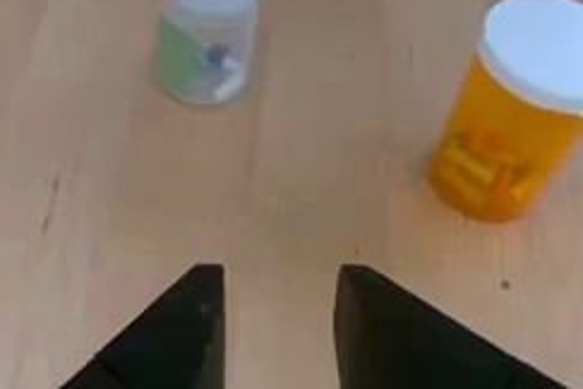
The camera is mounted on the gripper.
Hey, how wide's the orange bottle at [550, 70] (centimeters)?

4

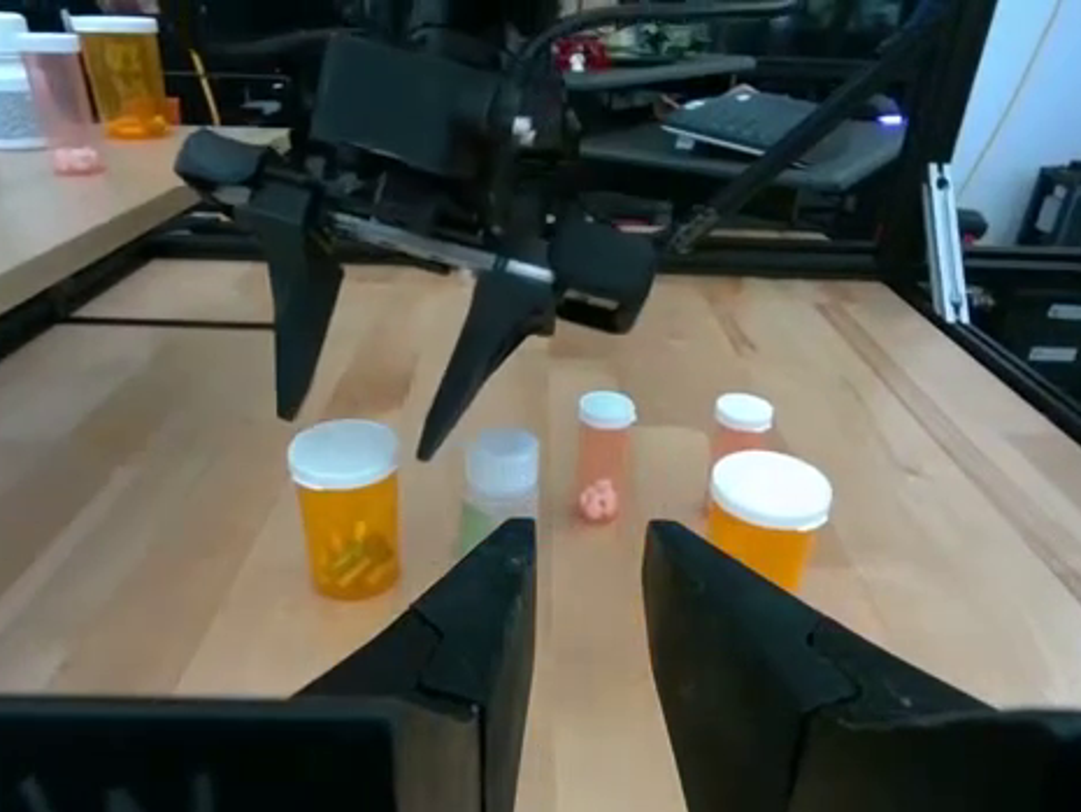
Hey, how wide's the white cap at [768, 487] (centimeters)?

4

